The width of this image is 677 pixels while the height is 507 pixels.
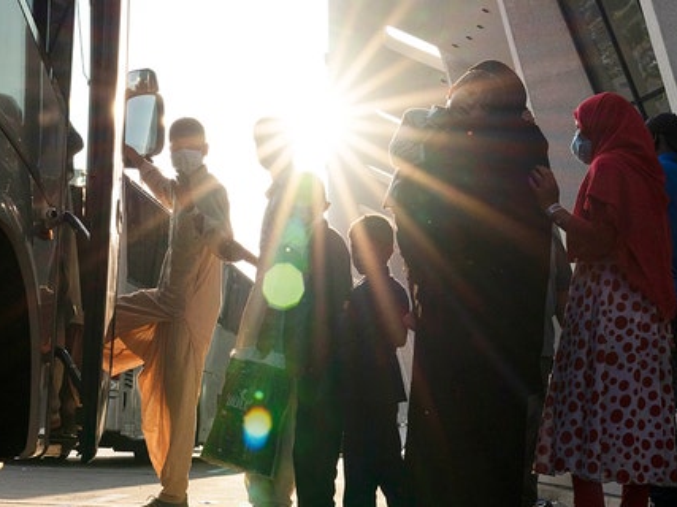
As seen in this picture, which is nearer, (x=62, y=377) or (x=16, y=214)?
(x=16, y=214)

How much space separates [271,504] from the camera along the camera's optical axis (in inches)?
271

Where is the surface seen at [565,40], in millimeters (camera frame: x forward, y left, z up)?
(25369, -3739, 3518)

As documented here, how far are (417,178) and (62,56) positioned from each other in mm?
1349

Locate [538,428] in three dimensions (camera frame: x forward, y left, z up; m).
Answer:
(5.23, -0.68, -0.60)

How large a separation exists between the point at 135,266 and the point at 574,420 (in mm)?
10916

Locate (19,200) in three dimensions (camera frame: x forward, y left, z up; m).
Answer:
(4.42, 0.92, 0.15)

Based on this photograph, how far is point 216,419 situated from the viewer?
21.4 feet

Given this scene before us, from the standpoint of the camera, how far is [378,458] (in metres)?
6.76

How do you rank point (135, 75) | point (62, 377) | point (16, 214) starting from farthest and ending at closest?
point (135, 75) > point (62, 377) > point (16, 214)

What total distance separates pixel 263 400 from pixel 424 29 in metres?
27.5

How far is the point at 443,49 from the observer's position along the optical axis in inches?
1303

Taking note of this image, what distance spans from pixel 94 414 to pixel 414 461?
1131mm

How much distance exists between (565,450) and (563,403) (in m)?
0.17

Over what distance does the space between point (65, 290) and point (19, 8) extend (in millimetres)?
1087

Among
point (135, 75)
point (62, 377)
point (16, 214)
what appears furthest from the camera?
point (135, 75)

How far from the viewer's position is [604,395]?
16.5 feet

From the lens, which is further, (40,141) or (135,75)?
(135,75)

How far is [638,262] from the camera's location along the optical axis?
199 inches

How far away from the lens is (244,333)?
6.70 meters

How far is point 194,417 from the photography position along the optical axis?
739 centimetres

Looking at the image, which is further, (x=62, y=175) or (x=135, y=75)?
(x=135, y=75)

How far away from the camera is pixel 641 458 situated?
494 centimetres
